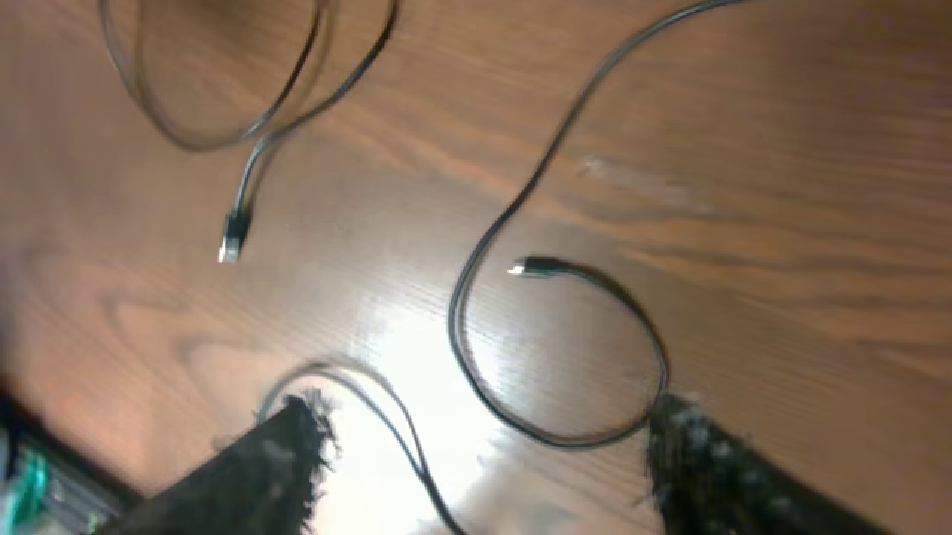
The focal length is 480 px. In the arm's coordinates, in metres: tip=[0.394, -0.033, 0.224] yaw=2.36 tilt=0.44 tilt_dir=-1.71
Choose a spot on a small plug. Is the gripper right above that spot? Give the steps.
Small plug: at (235, 222)
Spot straight below the gripper: (569, 292)
Error right in the picture ≈ -0.267 m
Error up in the picture ≈ 0.045 m
Picture right, in the arm's axes = (cos(yaw), sin(yaw)) = (cos(2.36), sin(2.36)) = (-0.710, 0.704)
Picture up, in the arm's axes = (-sin(yaw), cos(yaw)) = (-0.704, -0.710)
Move = error right · picture right + error up · picture up = -0.267 · (-0.710, 0.704) + 0.045 · (-0.704, -0.710) = (0.158, -0.220) m
Target = tip + move = (0.394, -0.033) + (0.158, -0.220) = (0.552, -0.253) m
Length of the move = √(0.158² + (-0.220)²) = 0.271 m
Lined up (within 0.02 m)? 0.271 ≥ 0.02, so no
